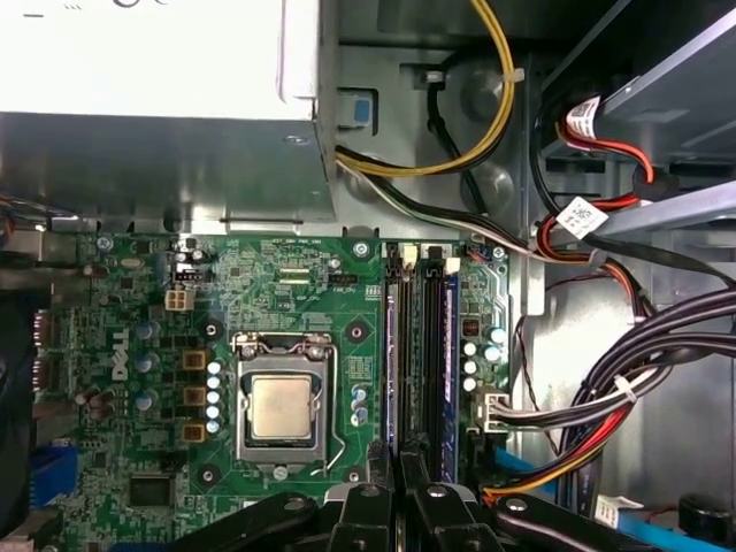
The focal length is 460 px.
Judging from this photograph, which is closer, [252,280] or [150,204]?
[150,204]

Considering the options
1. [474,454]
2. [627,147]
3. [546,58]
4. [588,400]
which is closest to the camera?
[627,147]

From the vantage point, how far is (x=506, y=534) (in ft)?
0.324

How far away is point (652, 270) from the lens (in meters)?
0.202

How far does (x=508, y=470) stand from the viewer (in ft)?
0.670

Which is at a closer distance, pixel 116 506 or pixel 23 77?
pixel 23 77

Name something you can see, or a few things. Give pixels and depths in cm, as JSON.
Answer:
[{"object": "motherboard", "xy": [139, 288], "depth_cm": 23.5}, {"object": "processor socket", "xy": [282, 403], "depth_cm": 23.0}]

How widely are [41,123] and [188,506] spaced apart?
201 millimetres

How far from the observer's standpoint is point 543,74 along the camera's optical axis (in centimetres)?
25.0

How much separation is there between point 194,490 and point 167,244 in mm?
128

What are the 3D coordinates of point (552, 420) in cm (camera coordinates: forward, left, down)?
(19.5, -8.0, 6.0)

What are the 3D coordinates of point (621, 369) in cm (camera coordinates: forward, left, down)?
(19.1, -10.8, 3.7)

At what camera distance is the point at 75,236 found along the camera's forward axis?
23.3 cm

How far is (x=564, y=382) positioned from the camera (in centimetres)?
25.7

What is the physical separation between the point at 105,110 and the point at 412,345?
0.173 m

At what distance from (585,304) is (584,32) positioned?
14.3 centimetres

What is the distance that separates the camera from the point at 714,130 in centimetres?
20.0

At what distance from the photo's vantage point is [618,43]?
178mm
